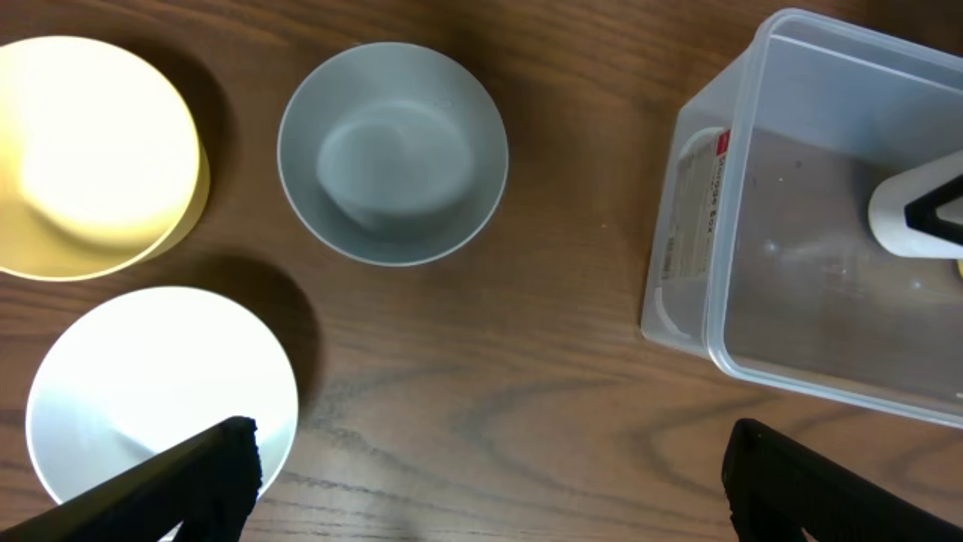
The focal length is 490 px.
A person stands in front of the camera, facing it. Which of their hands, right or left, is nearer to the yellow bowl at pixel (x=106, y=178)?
Right.
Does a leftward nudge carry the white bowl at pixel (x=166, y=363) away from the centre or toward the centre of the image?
Away from the centre.
